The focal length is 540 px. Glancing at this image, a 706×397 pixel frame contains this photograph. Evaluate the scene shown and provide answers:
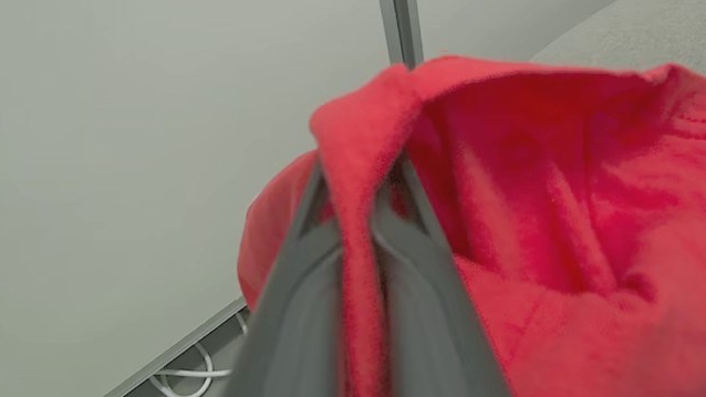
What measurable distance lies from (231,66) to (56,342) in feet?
1.176

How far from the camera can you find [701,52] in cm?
47.9

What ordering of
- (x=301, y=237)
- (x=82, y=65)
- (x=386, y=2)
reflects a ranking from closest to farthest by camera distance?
(x=301, y=237)
(x=82, y=65)
(x=386, y=2)

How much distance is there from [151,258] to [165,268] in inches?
1.01

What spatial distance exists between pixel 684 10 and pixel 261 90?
1.610 ft

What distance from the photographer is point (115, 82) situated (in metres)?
0.550

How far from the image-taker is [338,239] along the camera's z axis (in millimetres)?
83

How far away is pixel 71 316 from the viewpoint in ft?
2.061

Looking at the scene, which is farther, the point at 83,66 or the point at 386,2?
the point at 386,2

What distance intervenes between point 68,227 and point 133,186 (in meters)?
0.075

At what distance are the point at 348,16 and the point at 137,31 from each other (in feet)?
0.888

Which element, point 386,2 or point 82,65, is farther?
point 386,2

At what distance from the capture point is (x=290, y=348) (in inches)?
2.68

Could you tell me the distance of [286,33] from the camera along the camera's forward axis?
64.7cm

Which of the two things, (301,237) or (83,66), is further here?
(83,66)

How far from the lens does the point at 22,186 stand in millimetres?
538

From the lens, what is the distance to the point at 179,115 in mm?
607

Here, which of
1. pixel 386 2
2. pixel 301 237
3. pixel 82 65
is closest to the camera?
pixel 301 237

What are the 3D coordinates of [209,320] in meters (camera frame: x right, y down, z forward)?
(-0.188, 0.157, 0.752)

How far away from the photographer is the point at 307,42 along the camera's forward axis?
0.671 metres

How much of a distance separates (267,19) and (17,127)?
11.07 inches

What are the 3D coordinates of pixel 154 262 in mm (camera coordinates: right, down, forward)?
(-233, 73, 665)

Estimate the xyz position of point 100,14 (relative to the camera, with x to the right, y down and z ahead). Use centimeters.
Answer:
(-24.6, -17.8, 51.4)
